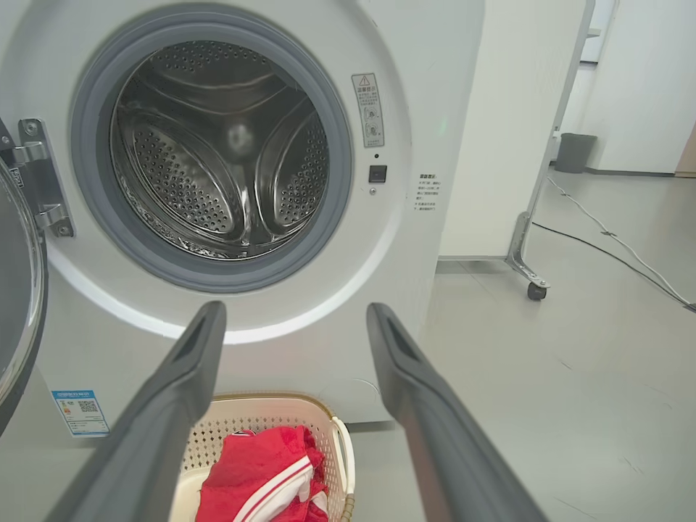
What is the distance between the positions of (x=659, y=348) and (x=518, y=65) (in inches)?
31.73

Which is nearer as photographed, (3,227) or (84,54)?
(3,227)

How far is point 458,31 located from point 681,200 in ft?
9.816

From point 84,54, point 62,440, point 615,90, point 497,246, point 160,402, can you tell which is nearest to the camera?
point 160,402

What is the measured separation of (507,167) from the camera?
1095 millimetres

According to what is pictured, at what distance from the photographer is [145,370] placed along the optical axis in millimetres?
466

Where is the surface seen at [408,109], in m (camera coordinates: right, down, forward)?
(0.063, -0.160, 0.395)

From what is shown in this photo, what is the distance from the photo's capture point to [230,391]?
50.8cm

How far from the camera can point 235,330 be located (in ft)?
1.591

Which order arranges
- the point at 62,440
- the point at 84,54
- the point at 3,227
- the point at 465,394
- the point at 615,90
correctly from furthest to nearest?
1. the point at 615,90
2. the point at 465,394
3. the point at 62,440
4. the point at 84,54
5. the point at 3,227

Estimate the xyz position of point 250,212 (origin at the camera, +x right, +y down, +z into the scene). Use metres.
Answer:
(-0.214, -0.105, 0.768)

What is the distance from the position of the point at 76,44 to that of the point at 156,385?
1.380ft

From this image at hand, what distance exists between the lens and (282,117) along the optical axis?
681 mm

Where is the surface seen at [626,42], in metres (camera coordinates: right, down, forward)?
(1.955, -1.545, 2.713)

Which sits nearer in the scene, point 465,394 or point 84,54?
point 84,54

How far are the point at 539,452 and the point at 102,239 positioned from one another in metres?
0.762

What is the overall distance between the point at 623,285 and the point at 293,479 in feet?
4.355

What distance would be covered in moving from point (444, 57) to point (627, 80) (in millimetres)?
3313

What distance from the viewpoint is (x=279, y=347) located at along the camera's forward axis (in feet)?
1.611

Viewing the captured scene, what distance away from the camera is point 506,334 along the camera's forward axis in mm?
960

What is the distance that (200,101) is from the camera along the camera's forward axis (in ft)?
2.141

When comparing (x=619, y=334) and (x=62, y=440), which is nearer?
(x=62, y=440)

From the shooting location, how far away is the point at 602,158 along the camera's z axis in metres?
3.072
